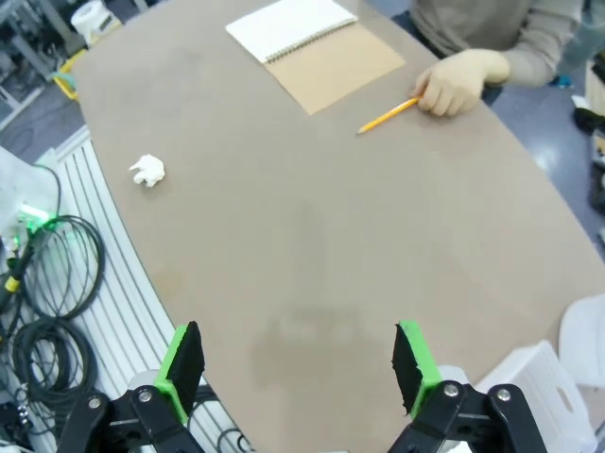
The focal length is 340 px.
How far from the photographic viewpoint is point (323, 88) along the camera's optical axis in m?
0.52

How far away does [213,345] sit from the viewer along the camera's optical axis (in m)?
0.42

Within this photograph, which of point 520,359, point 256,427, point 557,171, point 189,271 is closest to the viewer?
point 520,359

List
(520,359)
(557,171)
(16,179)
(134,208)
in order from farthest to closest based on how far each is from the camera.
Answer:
(557,171) > (16,179) > (134,208) > (520,359)

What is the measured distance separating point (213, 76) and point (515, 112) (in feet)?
5.44

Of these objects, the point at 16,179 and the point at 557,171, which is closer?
the point at 16,179

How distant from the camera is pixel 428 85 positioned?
45.5 cm

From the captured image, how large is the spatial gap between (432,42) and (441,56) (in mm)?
39

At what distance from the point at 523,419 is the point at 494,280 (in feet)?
1.33

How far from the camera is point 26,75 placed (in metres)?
1.64

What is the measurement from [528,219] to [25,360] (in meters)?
0.97

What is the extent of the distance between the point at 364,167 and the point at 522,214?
0.25 meters

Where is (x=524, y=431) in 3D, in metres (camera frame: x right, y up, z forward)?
(0.060, -0.053, 0.068)

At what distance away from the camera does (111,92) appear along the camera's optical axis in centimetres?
55.0

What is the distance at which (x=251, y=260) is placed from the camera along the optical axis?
44.8 cm

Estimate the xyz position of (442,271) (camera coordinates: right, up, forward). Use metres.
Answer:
(0.186, -0.048, 0.430)

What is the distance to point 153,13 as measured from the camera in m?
0.61

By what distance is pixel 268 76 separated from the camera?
529mm

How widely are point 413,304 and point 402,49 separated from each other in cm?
43.9

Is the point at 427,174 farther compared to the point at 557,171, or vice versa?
the point at 557,171

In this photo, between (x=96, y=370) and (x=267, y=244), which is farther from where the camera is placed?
(x=96, y=370)

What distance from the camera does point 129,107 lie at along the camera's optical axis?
0.53 m

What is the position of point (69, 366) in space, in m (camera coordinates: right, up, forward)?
(-0.475, -0.267, 0.547)
